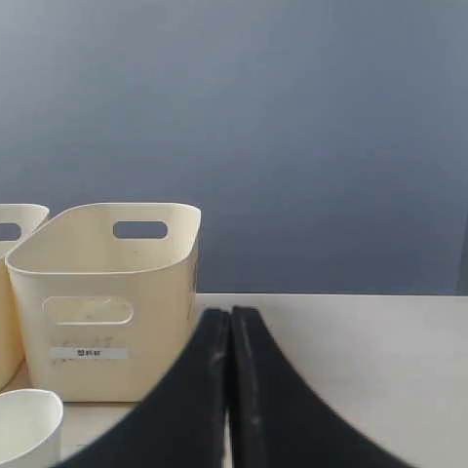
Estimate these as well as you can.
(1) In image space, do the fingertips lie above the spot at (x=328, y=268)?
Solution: No.
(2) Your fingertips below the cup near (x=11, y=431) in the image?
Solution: No.
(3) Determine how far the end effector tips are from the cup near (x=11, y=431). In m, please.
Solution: Something like 0.320 m.
